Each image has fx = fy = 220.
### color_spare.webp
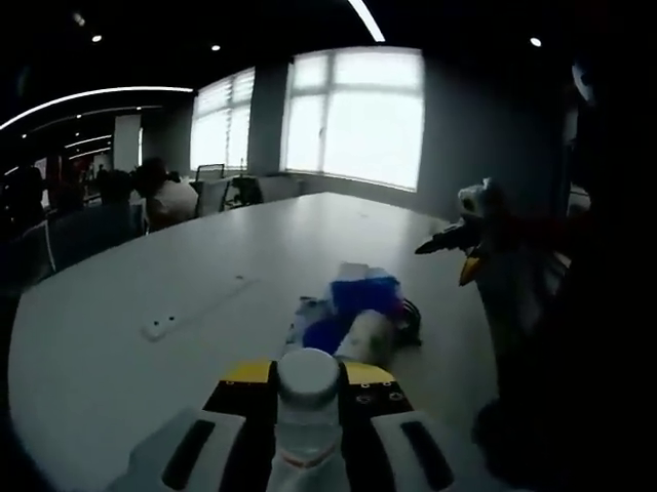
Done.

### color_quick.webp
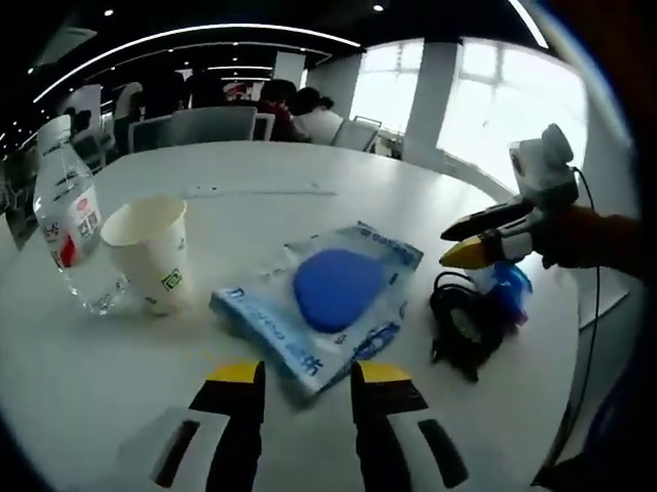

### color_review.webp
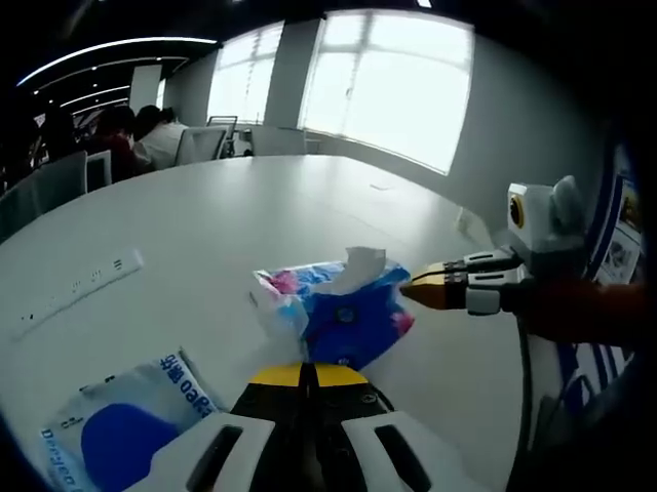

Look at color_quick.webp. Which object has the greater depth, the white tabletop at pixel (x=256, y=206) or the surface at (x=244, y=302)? the white tabletop at pixel (x=256, y=206)
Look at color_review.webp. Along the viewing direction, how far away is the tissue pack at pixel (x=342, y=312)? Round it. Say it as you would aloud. thirteen centimetres
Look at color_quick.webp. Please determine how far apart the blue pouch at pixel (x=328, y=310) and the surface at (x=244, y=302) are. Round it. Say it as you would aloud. seven centimetres
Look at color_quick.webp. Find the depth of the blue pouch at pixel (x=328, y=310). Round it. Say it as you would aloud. seventeen centimetres
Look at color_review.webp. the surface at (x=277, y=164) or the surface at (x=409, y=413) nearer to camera the surface at (x=409, y=413)
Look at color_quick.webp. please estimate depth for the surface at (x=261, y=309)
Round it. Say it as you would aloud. sixteen centimetres
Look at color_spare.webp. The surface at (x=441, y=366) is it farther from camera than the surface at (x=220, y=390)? yes
